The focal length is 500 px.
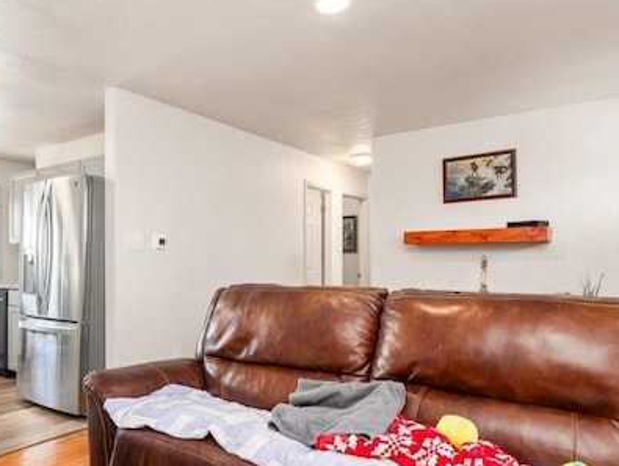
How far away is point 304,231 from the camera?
576cm

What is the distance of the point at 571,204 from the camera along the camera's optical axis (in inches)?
168

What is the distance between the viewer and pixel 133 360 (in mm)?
3613

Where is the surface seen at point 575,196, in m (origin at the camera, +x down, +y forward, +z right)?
(-0.27, 4.25, 2.07)

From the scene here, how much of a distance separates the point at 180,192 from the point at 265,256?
1.32 meters

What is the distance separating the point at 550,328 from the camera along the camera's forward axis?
1735 mm

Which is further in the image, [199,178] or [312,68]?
[199,178]

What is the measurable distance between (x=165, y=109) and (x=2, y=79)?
46.0 inches

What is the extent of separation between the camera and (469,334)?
6.03 ft

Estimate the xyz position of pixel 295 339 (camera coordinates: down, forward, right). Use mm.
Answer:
(475, 2212, -68)

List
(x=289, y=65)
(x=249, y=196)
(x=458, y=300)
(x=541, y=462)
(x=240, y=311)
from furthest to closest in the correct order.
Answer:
(x=249, y=196), (x=289, y=65), (x=240, y=311), (x=458, y=300), (x=541, y=462)

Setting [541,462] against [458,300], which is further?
[458,300]

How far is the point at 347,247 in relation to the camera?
286 inches

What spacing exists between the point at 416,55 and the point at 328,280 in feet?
11.5

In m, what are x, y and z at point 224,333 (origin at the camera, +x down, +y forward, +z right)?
(0.49, 2.42, -0.42)

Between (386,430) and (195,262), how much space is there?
113 inches

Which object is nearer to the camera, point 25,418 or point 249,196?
point 25,418

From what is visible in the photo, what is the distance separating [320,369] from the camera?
2118 mm

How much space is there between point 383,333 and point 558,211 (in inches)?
113

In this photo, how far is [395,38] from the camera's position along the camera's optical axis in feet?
9.87

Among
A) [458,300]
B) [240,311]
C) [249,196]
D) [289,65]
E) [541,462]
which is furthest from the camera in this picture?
[249,196]

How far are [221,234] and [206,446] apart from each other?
3.02 metres

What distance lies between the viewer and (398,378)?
194 cm
